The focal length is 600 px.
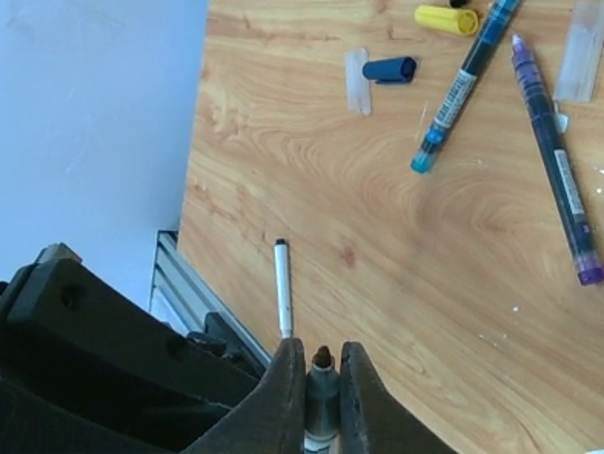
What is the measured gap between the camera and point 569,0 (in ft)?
0.853

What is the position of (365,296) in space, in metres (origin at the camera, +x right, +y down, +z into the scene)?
(0.041, 0.045, 0.380)

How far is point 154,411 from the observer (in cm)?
17.1

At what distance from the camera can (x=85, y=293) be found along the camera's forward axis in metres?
0.162

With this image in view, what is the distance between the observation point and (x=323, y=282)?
0.427 m

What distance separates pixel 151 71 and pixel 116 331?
59.1cm

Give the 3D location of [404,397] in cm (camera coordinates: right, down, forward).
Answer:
(6.0, 10.0, 34.0)

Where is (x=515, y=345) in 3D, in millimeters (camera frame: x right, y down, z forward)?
(100, 56, 273)

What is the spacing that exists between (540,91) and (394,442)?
0.223 m

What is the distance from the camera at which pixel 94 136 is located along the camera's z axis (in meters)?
0.699

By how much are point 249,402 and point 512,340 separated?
207mm

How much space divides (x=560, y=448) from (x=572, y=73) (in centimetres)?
16.0

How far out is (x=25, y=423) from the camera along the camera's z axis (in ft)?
0.449

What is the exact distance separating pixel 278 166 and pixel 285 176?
1.3cm

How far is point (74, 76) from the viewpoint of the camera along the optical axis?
26.41 inches

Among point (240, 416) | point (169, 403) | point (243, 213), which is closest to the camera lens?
point (240, 416)

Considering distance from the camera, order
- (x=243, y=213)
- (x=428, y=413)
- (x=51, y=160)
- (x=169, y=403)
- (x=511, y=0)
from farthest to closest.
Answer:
(x=51, y=160) → (x=243, y=213) → (x=428, y=413) → (x=511, y=0) → (x=169, y=403)

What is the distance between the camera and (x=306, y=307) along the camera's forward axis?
44.5cm

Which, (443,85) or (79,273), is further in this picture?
(443,85)

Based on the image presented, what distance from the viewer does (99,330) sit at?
16.0cm

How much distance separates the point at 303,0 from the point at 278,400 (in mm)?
422

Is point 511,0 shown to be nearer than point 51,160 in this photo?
Yes

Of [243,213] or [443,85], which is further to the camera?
[243,213]
